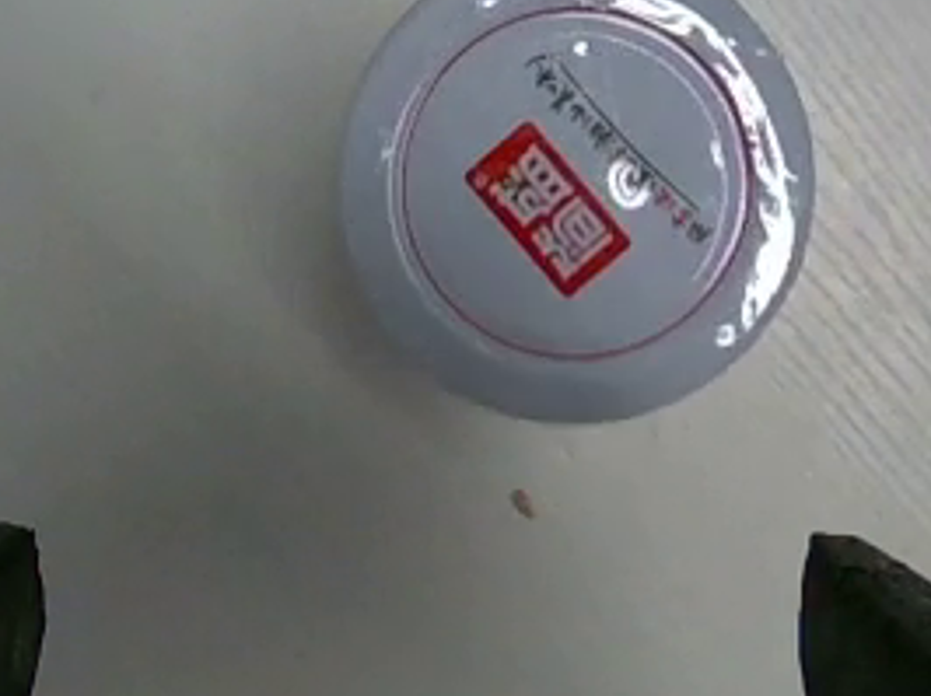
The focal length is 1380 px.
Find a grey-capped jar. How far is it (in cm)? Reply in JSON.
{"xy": [579, 173], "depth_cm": 17.1}
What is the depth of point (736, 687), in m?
0.282
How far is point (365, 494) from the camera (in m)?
0.276
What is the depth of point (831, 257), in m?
0.268
